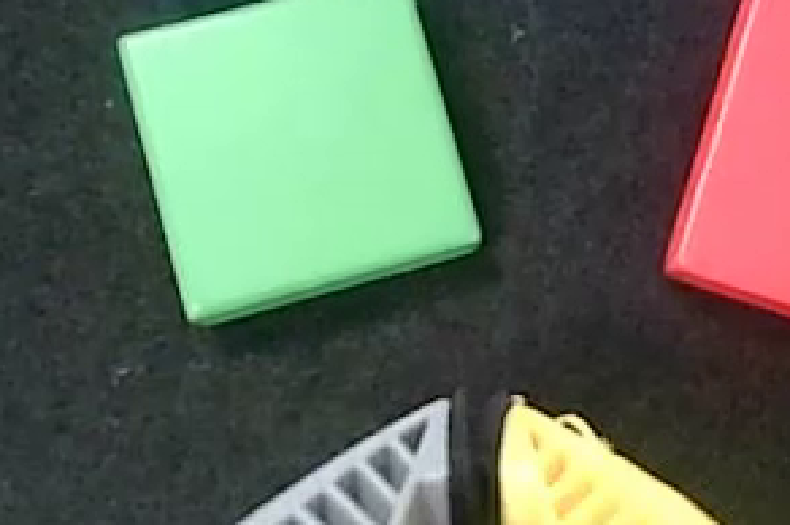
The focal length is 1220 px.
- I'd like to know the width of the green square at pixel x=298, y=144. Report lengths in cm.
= 3.8
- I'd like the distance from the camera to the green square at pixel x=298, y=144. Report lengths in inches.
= 6.2
